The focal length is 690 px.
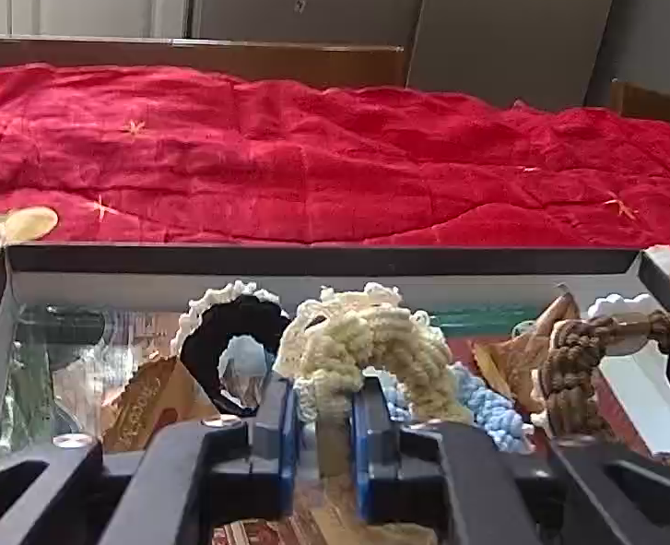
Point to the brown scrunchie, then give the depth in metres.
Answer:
(584,367), 0.185 metres

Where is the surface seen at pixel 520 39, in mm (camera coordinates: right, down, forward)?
(411, -509, 1413)

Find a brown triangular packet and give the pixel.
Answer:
(551, 322)

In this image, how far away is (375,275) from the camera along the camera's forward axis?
314 millimetres

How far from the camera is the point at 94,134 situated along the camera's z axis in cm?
41.9

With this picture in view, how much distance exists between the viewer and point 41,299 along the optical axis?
27.7 cm

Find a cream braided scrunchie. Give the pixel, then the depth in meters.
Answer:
(377,345), 0.160 meters

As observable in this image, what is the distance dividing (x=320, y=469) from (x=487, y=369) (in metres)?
0.167

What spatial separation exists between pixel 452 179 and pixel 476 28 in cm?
105.0

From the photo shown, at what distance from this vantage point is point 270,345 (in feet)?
0.861

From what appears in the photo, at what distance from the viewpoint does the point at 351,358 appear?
0.512 ft

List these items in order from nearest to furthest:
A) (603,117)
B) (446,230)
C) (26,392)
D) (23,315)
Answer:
(26,392) → (23,315) → (446,230) → (603,117)

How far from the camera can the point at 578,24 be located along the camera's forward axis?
4.660 feet

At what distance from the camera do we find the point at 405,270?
0.318 meters

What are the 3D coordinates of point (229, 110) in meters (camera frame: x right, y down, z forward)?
(-0.076, -0.116, 0.478)

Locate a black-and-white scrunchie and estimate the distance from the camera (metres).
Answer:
(229, 327), 0.253 metres

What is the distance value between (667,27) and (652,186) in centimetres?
106.0

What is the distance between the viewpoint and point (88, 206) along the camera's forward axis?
0.372m

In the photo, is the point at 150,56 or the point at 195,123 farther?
the point at 150,56

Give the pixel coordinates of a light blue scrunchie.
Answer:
(476, 405)

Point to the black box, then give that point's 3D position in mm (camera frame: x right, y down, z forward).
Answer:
[312, 260], at (-10, -5, 304)

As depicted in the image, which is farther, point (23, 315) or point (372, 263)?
point (372, 263)

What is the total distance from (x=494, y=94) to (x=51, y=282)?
1.353 meters
